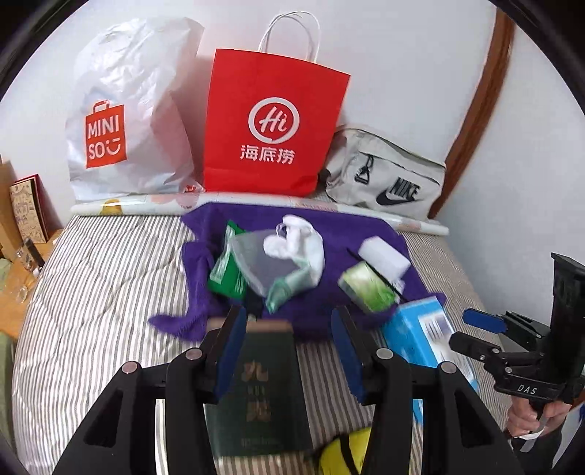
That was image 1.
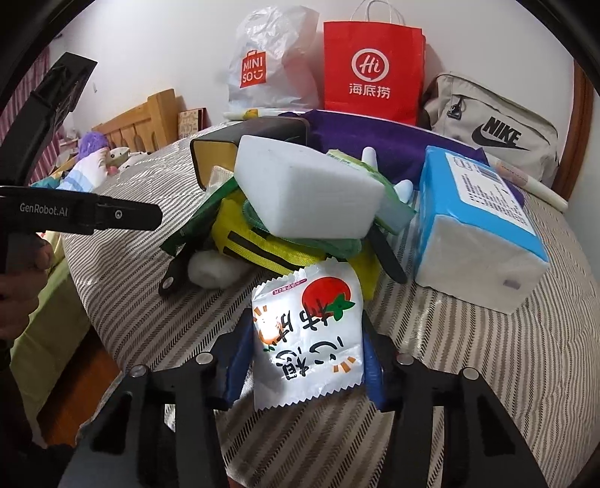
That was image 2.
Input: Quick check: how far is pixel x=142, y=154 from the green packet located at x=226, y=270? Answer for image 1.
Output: 221 mm.
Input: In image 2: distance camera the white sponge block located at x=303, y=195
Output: 82 mm.
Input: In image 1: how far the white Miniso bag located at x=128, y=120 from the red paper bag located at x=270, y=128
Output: 232 mm.
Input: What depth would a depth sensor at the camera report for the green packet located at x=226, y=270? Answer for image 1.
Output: 265 mm.
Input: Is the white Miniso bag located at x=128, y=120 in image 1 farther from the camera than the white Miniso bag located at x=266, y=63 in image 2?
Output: No.
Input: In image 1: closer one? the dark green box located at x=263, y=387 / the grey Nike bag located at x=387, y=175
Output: The dark green box.
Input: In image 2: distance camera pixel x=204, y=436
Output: 42 mm.
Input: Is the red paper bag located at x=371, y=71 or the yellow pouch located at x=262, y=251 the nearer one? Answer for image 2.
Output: The yellow pouch.
